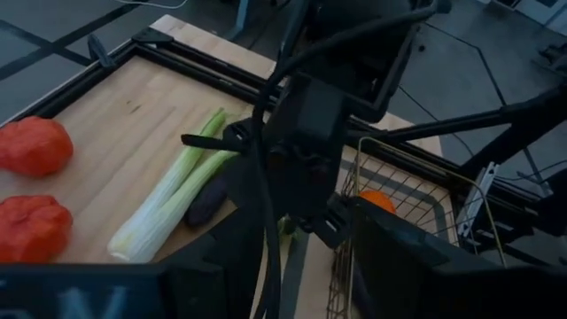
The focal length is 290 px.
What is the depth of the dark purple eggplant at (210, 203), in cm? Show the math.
Real size ~ 3.5 cm
Edges: (198, 195), (218, 209)
Apparent size = sqrt((218 - 198)**2 + (209 - 195)**2) = 24 px
Depth = focal length * real size / apparent size = 290 * 3.5 / 24 = 42.3 cm
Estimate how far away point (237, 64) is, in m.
0.658
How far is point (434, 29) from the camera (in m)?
4.007
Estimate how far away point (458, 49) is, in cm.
380.7
